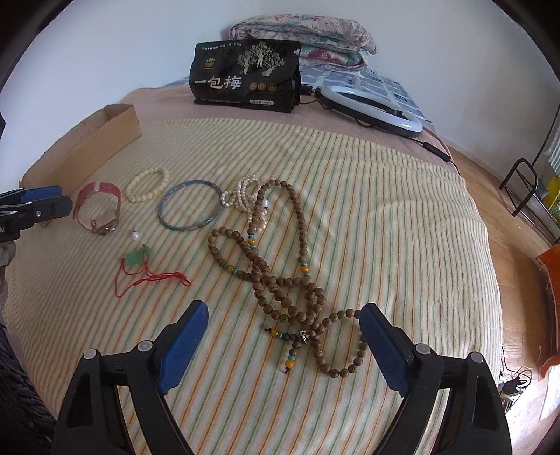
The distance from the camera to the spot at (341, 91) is 44.3 cm.
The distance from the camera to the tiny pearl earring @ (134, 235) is 17.5 cm.
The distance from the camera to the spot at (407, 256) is 18.6 cm.
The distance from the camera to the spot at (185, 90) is 45.7 cm.
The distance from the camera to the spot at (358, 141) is 29.7 cm.
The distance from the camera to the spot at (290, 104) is 34.5 cm.
